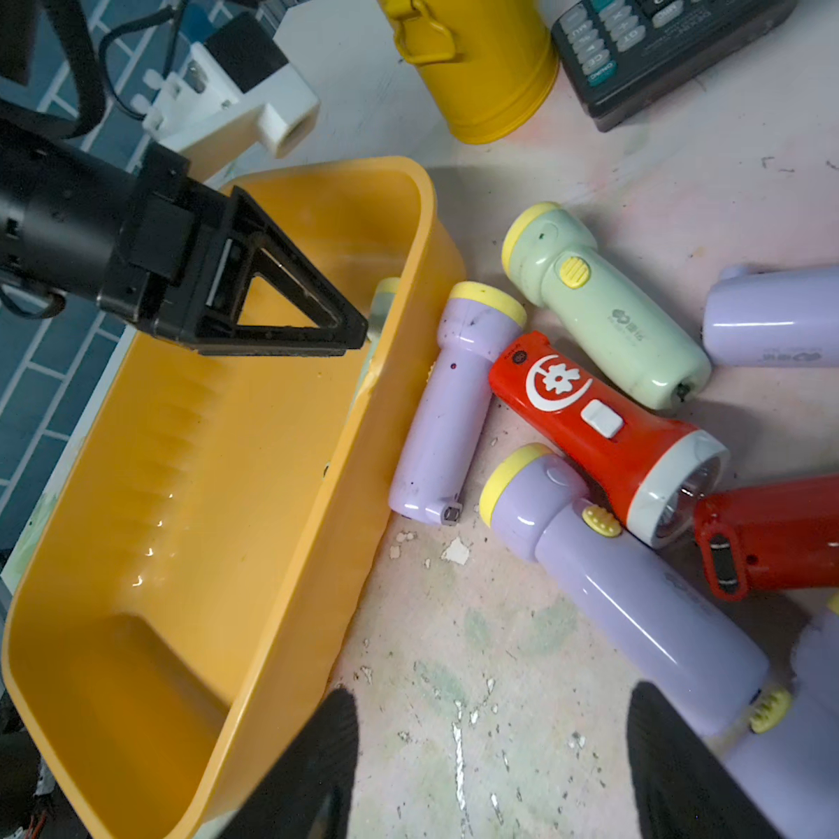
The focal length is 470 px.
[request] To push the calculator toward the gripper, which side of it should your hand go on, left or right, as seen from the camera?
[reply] Right.
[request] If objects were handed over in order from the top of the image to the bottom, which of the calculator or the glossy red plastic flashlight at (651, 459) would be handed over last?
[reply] The glossy red plastic flashlight.
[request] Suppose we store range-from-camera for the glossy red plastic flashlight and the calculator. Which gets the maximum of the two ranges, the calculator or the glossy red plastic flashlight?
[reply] The calculator.
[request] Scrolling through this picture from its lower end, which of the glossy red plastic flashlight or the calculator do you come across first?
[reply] The glossy red plastic flashlight.
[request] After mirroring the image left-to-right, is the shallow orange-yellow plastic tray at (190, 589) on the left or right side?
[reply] Right.
